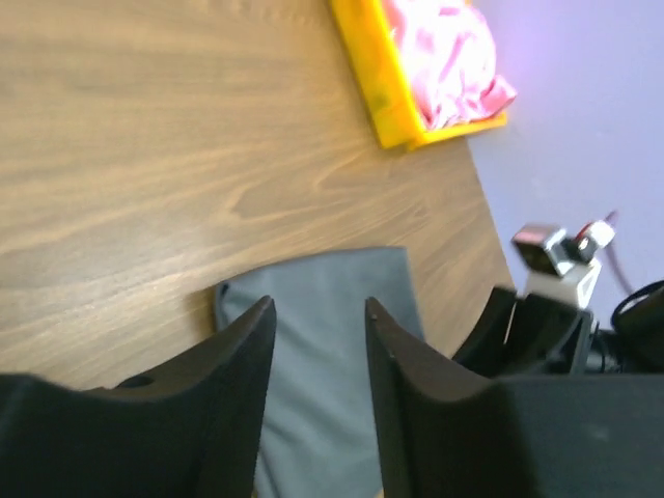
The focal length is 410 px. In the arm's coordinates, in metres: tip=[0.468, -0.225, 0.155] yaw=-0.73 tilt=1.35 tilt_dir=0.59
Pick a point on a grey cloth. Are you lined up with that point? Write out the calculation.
Grey cloth: pixel (319, 448)
Where the gripper would land, going straight down: (143, 344)
Offset right in the image ~ 0.144 m
Offset up in the image ~ -0.064 m
Image right, in the arm's axes = (cos(yaw), sin(yaw)) = (cos(-0.73), sin(-0.73)) = (0.745, -0.667)
Image up, in the arm's axes = (-sin(yaw), cos(yaw)) = (0.667, 0.745)
Move = offset right * image right + offset up * image up = 0.144 * (0.745, -0.667) + (-0.064) * (0.667, 0.745) = (0.065, -0.144) m
New position = tip + move = (0.468, -0.225) + (0.065, -0.144) = (0.533, -0.369) m
Length of the move = sqrt(0.065**2 + (-0.144)**2) = 0.158 m
Lined up (within 0.02 m)? 0.158 >= 0.02, so no
